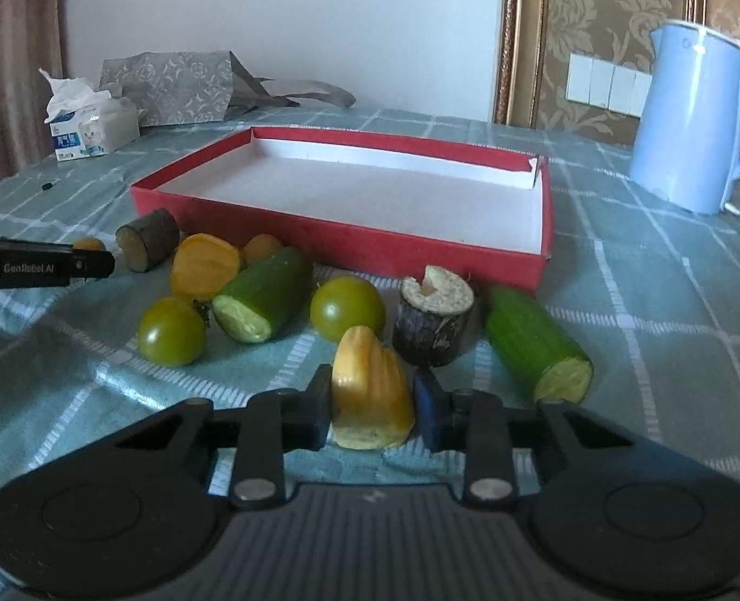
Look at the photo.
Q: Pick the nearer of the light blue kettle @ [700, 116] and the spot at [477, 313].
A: The spot at [477, 313] is closer to the camera.
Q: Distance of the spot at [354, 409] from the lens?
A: Roughly 12.5 cm from the viewpoint.
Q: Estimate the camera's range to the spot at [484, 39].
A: 65.3 cm.
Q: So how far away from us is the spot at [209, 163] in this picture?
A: 37.0 cm, roughly.
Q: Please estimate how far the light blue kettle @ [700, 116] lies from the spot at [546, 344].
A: Roughly 42.6 cm in a straight line.
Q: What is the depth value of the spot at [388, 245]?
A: It's 22.4 cm away.
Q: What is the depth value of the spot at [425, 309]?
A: Close to 17.3 cm.
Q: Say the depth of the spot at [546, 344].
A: Roughly 16.1 cm.
